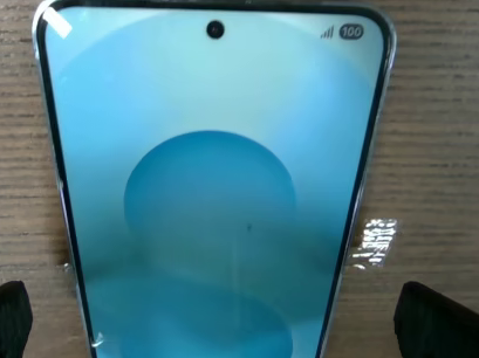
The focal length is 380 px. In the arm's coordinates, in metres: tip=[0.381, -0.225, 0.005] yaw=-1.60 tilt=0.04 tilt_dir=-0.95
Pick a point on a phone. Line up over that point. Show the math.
Phone: pixel (214, 94)
Spot straight below the gripper: (212, 284)
Error right in the picture ≈ 0.000 m
Error up in the picture ≈ 0.052 m
Picture right, in the arm's axes = (cos(yaw), sin(yaw)) = (cos(-1.60), sin(-1.60)) = (-0.029, -1.000)
Picture up, in the arm's axes = (-sin(yaw), cos(yaw)) = (1.000, -0.029)
Move = error right × picture right + error up × picture up = 0.000 × (-0.029, -1.000) + 0.052 × (1.000, -0.029) = (0.052, -0.002) m
Goal = tip + move = (0.381, -0.225) + (0.052, -0.002) = (0.433, -0.227) m
Distance to move = √(0.052² + (-0.002)²) = 0.052 m
Lined up to begin with (within 0.02 m)? 0.052 ≥ 0.02, so no
